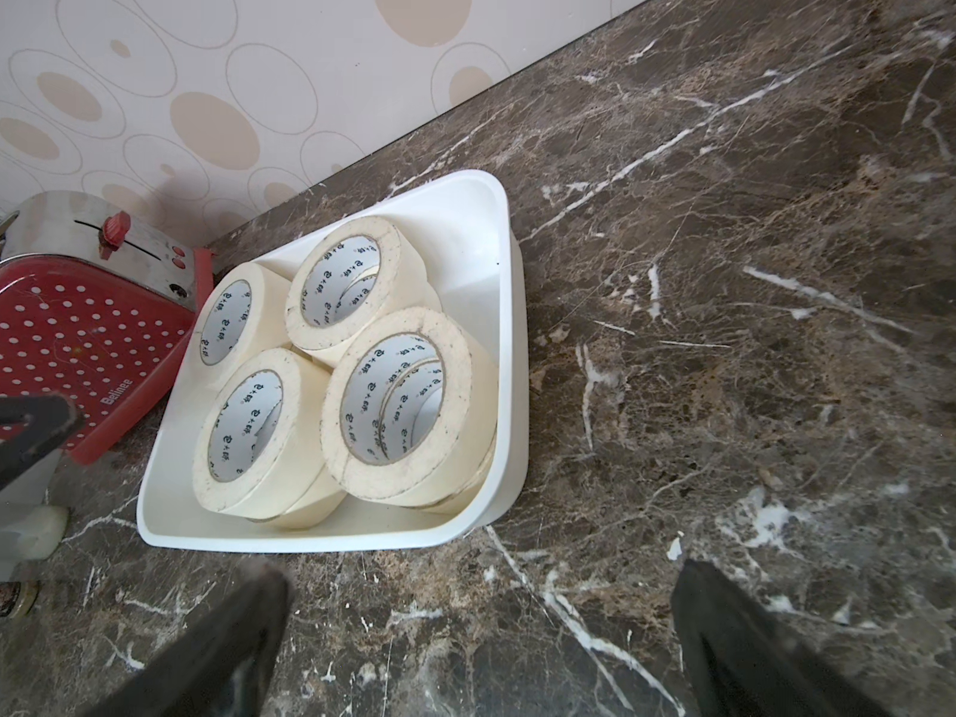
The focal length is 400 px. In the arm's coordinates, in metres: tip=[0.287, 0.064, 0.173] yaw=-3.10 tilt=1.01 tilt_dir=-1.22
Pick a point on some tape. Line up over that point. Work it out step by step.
Tape: at (258, 461)
Spot straight below the gripper: (616, 583)
Offset right in the image ≈ -0.213 m
Offset up in the image ≈ 0.067 m
Image right, in the arm's axes = (cos(yaw), sin(yaw)) = (cos(-3.10), sin(-3.10)) = (-0.999, -0.042)
Image up, in the arm's axes = (-sin(yaw), cos(yaw)) = (0.042, -0.999)
Move = offset right × image right + offset up × image up = -0.213 × (-0.999, -0.042) + 0.067 × (0.042, -0.999) = (0.216, -0.058) m
Target = tip + move = (0.287, 0.064) + (0.216, -0.058) = (0.503, 0.006) m
Length of the move = √(0.216² + (-0.058)²) = 0.224 m
Lined up before the move (within 0.02 m)? 0.224 ≥ 0.02, so no
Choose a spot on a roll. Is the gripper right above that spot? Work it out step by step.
Roll: at (326, 309)
Spot straight below the gripper: (616, 583)
Offset right in the image ≈ -0.199 m
Offset up in the image ≈ 0.189 m
Image right, in the arm's axes = (cos(yaw), sin(yaw)) = (cos(-3.10), sin(-3.10)) = (-0.999, -0.042)
Image up, in the arm's axes = (-sin(yaw), cos(yaw)) = (0.042, -0.999)
Move = offset right × image right + offset up × image up = -0.199 × (-0.999, -0.042) + 0.189 × (0.042, -0.999) = (0.207, -0.180) m
Target = tip + move = (0.287, 0.064) + (0.207, -0.180) = (0.494, -0.116) m
Length of the move = √(0.207² + (-0.180)²) = 0.274 m
Lined up (within 0.02 m)? 0.274 ≥ 0.02, so no
